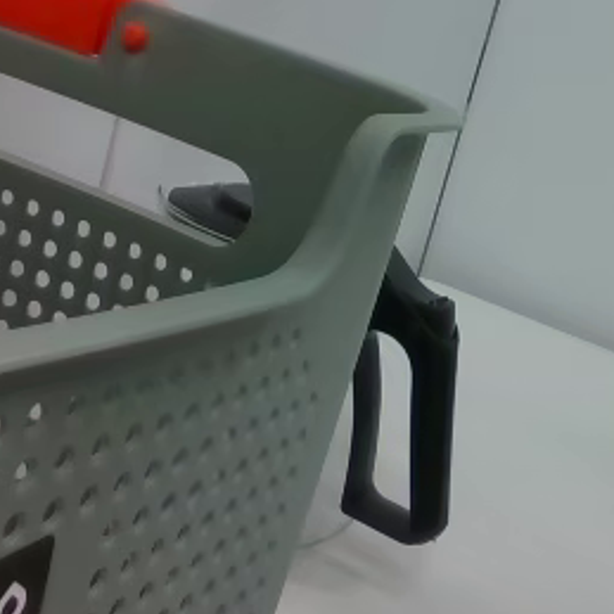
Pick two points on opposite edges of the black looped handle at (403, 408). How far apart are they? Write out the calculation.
Real size ≈ 9.7 cm
Edges: (392, 538), (416, 276)
Apparent size = √((416 − 392)² + (538 − 276)²) = 263 px
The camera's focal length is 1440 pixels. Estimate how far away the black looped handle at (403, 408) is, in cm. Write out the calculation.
Depth = focal length × real size / apparent size = 1440 × 9.7 / 263 = 53.1 cm
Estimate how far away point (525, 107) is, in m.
0.957
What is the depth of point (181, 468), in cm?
29.9
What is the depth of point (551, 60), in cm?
94.8
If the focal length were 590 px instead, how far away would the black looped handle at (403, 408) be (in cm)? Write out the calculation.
Depth = focal length × real size / apparent size = 590 × 9.7 / 263 = 21.8 cm
